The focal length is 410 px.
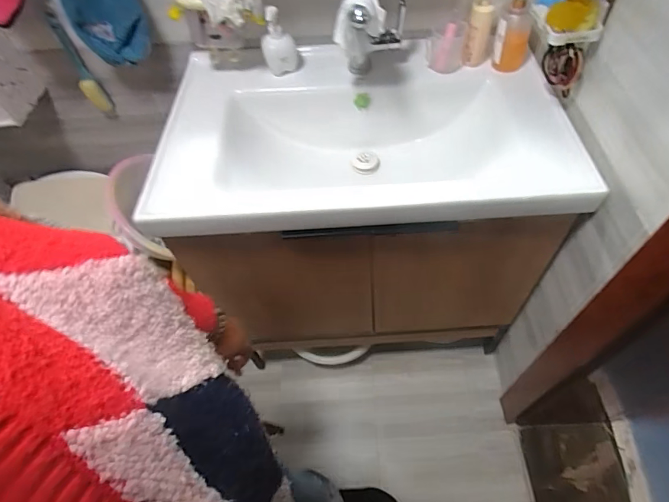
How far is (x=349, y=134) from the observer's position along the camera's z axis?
3.243ft

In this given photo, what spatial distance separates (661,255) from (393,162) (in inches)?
24.46

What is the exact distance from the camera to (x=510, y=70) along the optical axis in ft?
2.90

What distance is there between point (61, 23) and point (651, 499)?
6.182ft

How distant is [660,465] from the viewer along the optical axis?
113.6cm

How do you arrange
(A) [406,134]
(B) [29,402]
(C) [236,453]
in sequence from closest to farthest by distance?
(B) [29,402], (C) [236,453], (A) [406,134]

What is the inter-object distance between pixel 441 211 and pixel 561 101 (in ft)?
1.18

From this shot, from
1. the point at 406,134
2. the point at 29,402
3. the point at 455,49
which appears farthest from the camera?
the point at 406,134

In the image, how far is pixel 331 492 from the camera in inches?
30.73

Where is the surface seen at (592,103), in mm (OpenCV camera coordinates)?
(473, -270, 698)

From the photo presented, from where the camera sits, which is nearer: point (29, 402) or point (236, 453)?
point (29, 402)

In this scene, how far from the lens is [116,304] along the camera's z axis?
0.841 ft

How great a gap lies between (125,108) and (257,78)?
1.410 feet

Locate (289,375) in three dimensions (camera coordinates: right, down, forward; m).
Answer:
(-0.144, 0.411, 1.406)

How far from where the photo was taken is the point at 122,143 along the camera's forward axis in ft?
4.03

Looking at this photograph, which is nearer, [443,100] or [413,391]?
[443,100]

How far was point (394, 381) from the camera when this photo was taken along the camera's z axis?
4.482 ft

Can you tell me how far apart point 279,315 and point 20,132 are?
2.955 feet

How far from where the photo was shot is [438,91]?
35.95 inches

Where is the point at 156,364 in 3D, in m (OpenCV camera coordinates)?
(-0.108, 0.068, 0.263)

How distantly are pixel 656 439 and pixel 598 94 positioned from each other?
1071 millimetres

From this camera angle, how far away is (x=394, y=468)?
1241 millimetres

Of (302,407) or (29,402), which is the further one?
(302,407)
